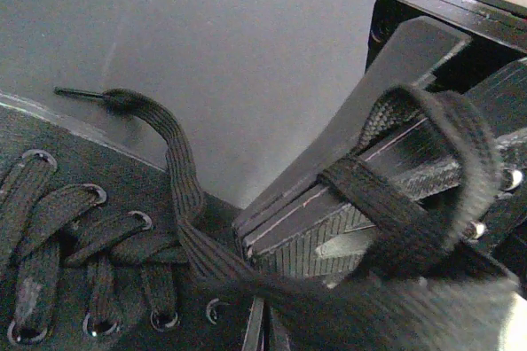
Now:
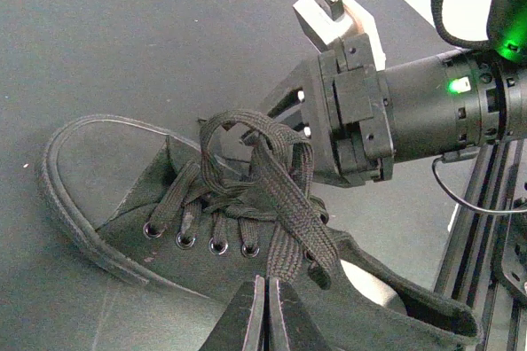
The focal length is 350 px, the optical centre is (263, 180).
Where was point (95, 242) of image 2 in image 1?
out of view
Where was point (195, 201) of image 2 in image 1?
[45, 247]
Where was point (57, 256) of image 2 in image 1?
out of view
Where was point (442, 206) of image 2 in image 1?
hidden
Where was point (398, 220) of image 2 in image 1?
hidden
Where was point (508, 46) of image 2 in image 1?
moved
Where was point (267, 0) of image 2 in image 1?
out of view
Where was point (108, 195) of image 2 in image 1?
out of view
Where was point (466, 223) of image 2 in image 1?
hidden
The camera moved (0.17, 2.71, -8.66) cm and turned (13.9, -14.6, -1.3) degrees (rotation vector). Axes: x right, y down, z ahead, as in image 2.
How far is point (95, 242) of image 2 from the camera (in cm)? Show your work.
Match in image 1: out of view, so can't triangulate
Depth by eye ≈ 16.2 cm
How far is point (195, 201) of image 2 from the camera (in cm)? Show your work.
Match in image 1: (45, 247)
Lens distortion: small
Without the rotation = (45, 247) rotated by (-13.9, 14.6, 1.3) degrees = (141, 324)
Shift in y = 324 - 201 = 123 px
Pixels from centre = 324 - 180 = 144 px
Depth = (focal length * move down - pixels from centre * move ahead) / shift = (350 * 2.71 - 144 * (-8.66)) / 123 = (948.5 - (-1247.04)) / 123 = 2195.54 / 123 = 17.8 cm
